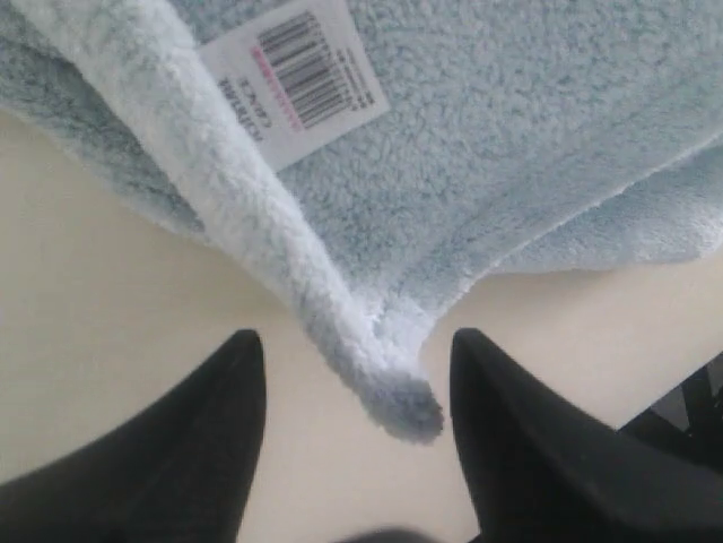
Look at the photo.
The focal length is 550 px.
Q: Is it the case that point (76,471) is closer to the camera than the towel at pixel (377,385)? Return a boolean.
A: True
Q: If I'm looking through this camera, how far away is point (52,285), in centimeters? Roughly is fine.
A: 15
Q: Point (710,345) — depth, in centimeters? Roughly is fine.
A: 26
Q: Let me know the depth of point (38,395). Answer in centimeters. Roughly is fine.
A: 15
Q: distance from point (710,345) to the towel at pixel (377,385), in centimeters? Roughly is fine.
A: 21
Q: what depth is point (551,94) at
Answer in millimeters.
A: 125
